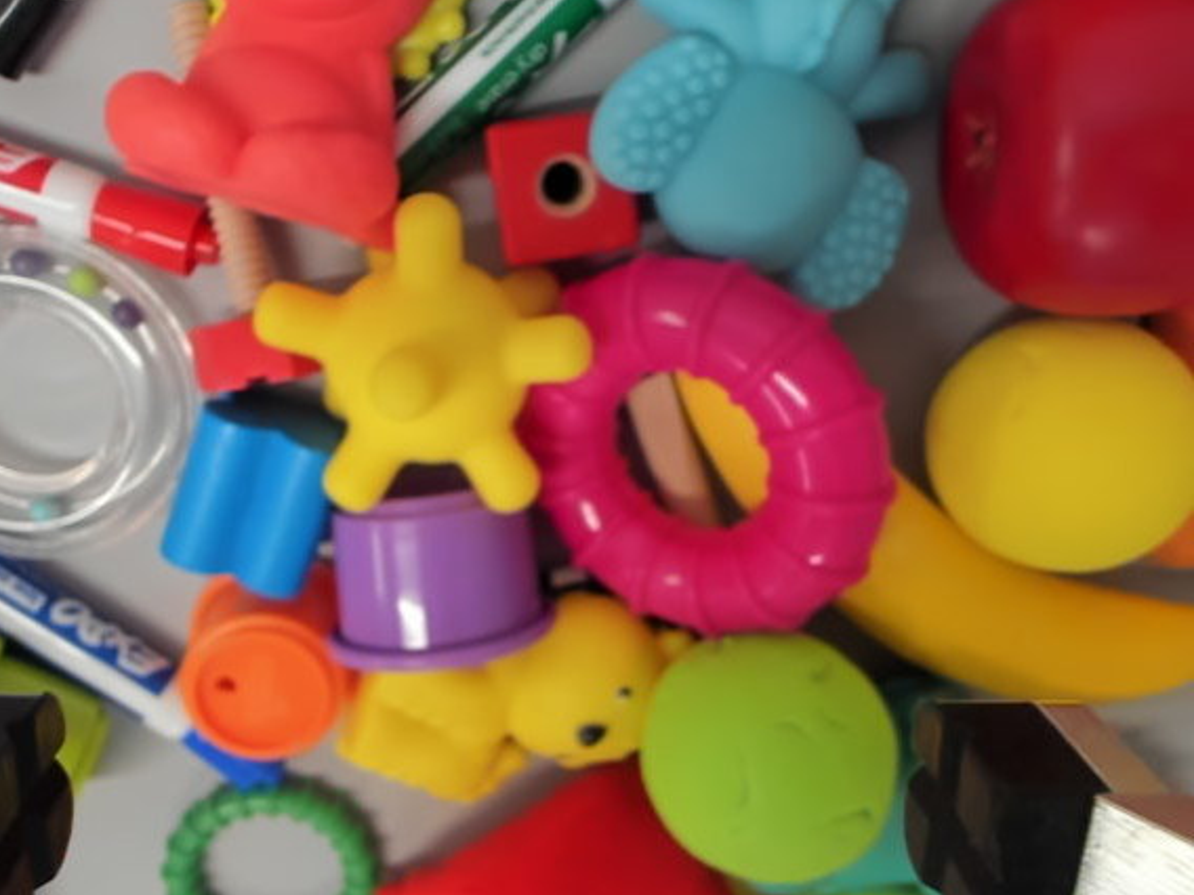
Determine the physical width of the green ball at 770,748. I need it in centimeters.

The green ball at 770,748: about 6 centimeters.

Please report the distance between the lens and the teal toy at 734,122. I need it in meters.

Close to 0.23 meters.

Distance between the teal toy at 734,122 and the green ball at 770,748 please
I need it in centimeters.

It's about 14 centimeters.

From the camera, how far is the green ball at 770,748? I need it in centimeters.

About 24 centimeters.

